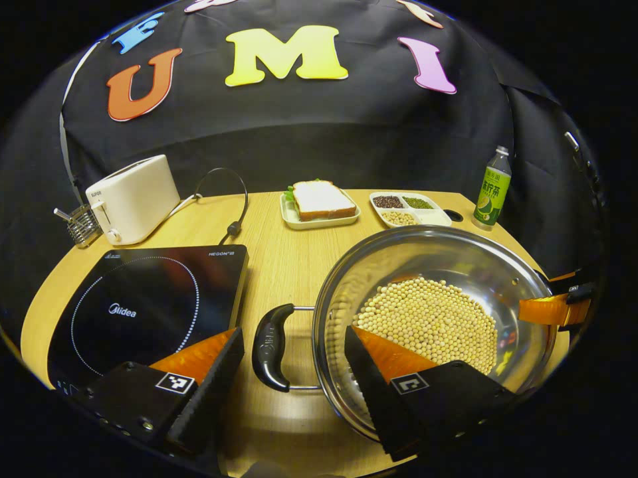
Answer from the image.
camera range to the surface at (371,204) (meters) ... 0.418
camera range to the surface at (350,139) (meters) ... 0.515
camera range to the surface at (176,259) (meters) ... 0.210
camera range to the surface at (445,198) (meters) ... 0.446
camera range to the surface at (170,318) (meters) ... 0.142
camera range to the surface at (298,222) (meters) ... 0.358
